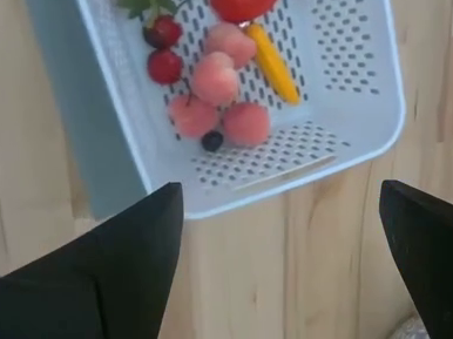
<question>What would you say the width of the pink toy fruit at (247, 123) is?
Options: 3 cm | 2 cm</question>
<answer>3 cm</answer>
<question>What is the Euclidean distance between the small red fruit at (166, 62) and the pink toy fruit at (247, 123)?
Options: 7 cm | 4 cm</question>
<answer>7 cm</answer>
<question>How wide is the small red fruit at (166, 62), so I know how far to open the claw?
Options: 2 cm | 5 cm</question>
<answer>2 cm</answer>
<question>Estimate the camera's range to the pink toy fruit at (247, 123).
Options: 16 cm | 25 cm</question>
<answer>25 cm</answer>
